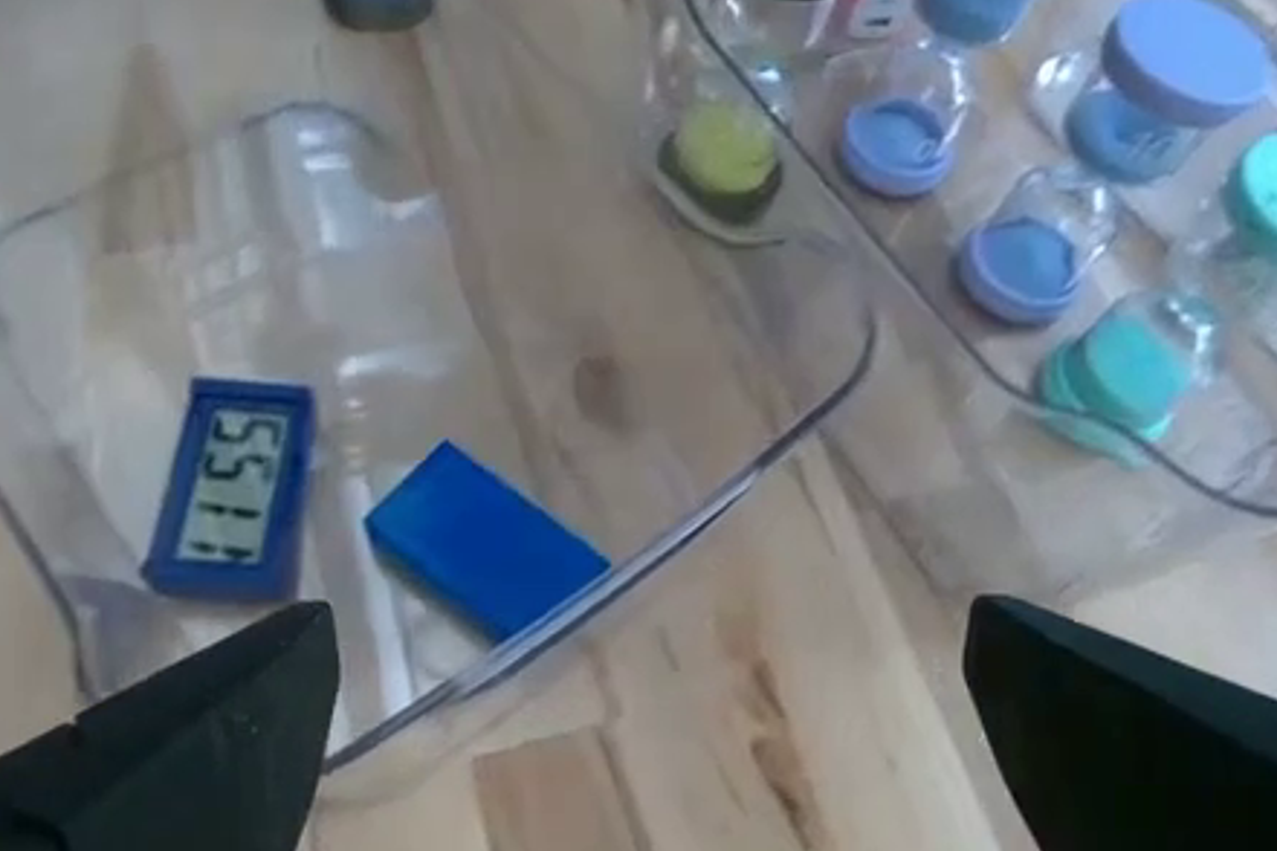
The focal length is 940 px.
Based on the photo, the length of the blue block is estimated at 55 mm.
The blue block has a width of 36 mm.
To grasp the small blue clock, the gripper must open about 36 mm.
